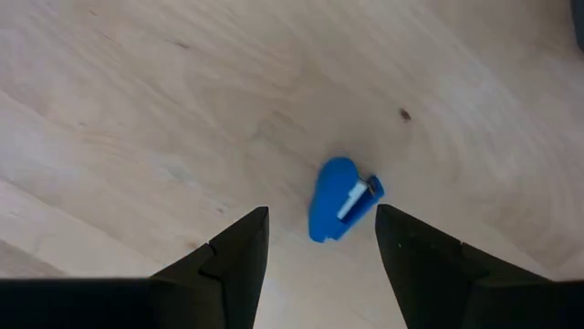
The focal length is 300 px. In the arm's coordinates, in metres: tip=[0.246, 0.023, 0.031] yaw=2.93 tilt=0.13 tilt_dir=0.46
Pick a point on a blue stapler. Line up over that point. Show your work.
Blue stapler: at (348, 195)
Going straight down, the gripper lands at: (323, 181)
Error right in the image ≈ 0.011 m
Error up in the image ≈ -0.003 m
Image right, in the arm's axes = (cos(yaw), sin(yaw)) = (cos(2.93), sin(2.93)) = (-0.978, 0.210)
Image up, in the arm's axes = (-sin(yaw), cos(yaw)) = (-0.210, -0.978)
Move = error right * image right + error up * image up = 0.011 * (-0.978, 0.210) + (-0.003) * (-0.210, -0.978) = (-0.010, 0.005) m
New position = tip + move = (0.246, 0.023) + (-0.010, 0.005) = (0.236, 0.028) m
Distance to move = sqrt((-0.010)^2 + 0.005^2) = 0.011 m
Lined up already (within 0.02 m)? 0.011 < 0.02, so yes
